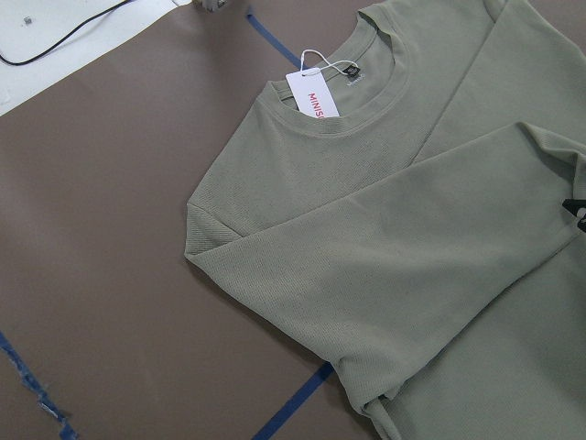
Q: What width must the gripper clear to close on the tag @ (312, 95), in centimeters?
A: 4.1 cm.
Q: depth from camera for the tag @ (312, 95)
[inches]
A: 18.5 in.
